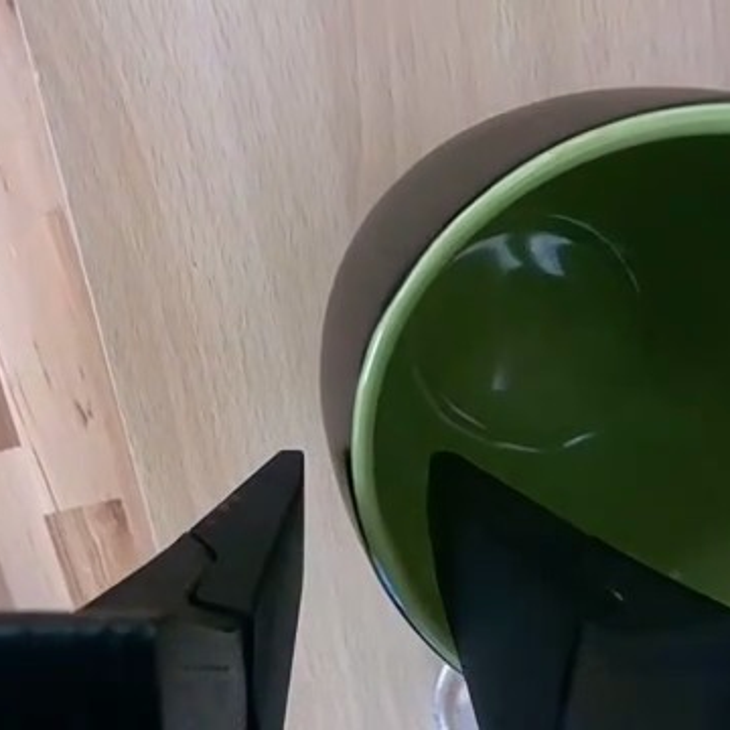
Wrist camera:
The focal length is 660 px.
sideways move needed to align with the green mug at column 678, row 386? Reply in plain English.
For the fingers to line up with the green mug at column 678, row 386, the hand should shift 7 cm right.
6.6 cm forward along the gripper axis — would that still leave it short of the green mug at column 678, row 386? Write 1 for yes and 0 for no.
0
